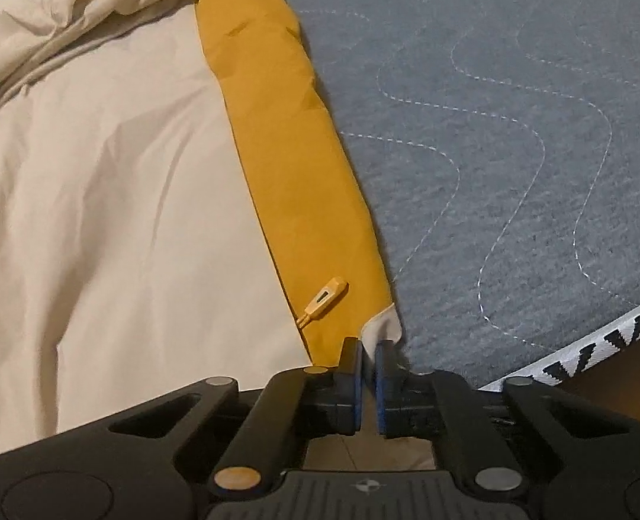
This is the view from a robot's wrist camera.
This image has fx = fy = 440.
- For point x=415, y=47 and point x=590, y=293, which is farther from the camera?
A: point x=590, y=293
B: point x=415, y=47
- B
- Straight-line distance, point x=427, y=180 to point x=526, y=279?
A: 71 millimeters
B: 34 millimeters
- A
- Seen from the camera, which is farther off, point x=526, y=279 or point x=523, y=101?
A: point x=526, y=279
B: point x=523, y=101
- B
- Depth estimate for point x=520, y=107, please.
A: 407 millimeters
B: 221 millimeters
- B
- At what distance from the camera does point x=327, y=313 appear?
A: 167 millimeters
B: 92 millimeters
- A
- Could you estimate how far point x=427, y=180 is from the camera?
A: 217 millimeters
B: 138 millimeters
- A
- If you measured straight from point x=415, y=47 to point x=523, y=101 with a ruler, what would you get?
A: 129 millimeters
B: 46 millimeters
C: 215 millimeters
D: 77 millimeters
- D
